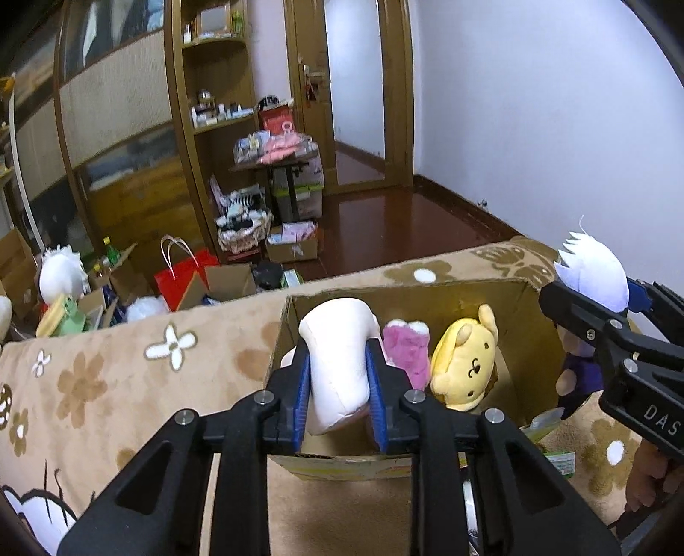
How far is the tan flower-pattern blanket at pixel 128,364 away from the pale pink plush at pixel 338,364 in centimeters? No need to be exact.
Answer:
39 cm.
Find the depth of the tan flower-pattern blanket at pixel 128,364. Answer in centimeters. No need to be exact.
Answer:
30 cm.
The spot at 167,135 — depth in centimeters? No need to be exact.
Answer:
92 cm.
How far is the cardboard box at pixel 526,338 from where the picture was taken in centimeters? No need to be exact.
Answer:
22 cm.
Out of the pale pink plush at pixel 338,364 and the yellow dog plush at pixel 464,359, which one is the farther away?
Answer:
The yellow dog plush.
what depth is the spot at 261,164 at
Answer in centimeters. No need to be exact.
Answer:
97 cm.
What depth does the camera see the spot at 371,315 at in centimeters? No need to be exact.
Answer:
12 cm.
